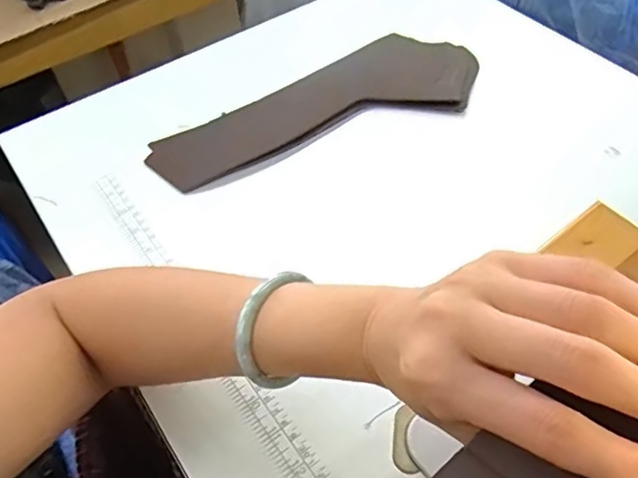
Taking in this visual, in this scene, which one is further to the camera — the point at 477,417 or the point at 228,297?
the point at 228,297

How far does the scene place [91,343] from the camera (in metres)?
0.316

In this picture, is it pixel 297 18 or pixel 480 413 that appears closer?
pixel 480 413

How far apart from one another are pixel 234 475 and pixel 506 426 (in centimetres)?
21.9

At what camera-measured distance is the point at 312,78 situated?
542 mm

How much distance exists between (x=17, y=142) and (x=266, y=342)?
16.20 inches

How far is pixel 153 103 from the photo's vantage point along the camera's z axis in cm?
63.8

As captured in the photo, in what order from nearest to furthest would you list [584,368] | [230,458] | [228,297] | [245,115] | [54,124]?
[584,368] → [228,297] → [230,458] → [245,115] → [54,124]

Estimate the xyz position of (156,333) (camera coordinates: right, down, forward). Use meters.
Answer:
(-0.090, 0.053, 0.313)

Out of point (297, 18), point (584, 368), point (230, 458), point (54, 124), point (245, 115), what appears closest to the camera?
point (584, 368)

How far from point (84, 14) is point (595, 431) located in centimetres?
65.4

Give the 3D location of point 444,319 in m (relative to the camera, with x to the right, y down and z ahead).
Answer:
(0.042, 0.027, 0.189)

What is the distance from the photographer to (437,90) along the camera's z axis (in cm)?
52.6

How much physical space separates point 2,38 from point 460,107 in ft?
1.582

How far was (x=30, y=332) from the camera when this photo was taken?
12.27 inches

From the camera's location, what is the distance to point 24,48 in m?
0.615

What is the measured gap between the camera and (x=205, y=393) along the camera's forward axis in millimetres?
372

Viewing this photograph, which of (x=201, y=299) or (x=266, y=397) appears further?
(x=266, y=397)

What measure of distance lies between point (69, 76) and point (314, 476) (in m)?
0.576

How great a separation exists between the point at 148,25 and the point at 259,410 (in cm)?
52.4

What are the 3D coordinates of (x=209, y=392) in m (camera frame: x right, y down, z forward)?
(-0.073, 0.102, 0.372)

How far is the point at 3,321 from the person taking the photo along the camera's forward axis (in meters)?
0.312

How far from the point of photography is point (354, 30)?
2.322 ft
